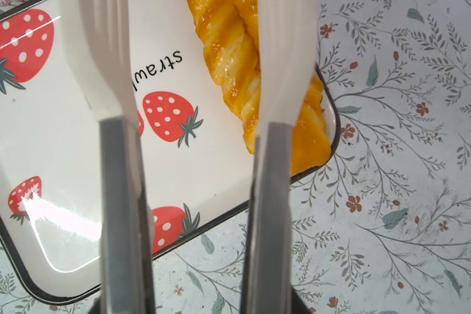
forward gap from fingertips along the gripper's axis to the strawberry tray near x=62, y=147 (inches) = 7
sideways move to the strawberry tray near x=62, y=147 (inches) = left by 5
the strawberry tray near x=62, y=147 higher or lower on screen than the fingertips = higher
